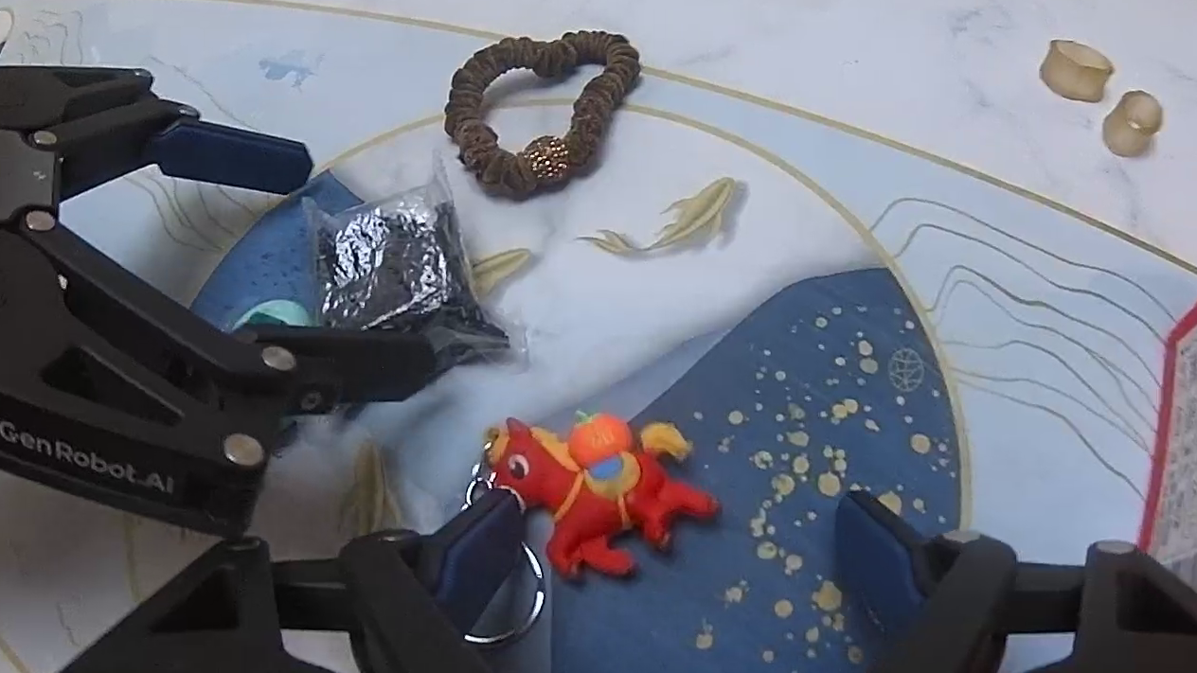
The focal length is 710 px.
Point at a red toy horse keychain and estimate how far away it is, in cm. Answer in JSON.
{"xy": [600, 480], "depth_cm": 16.3}
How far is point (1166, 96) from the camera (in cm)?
27.2
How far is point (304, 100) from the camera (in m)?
0.244
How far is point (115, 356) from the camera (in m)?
0.090
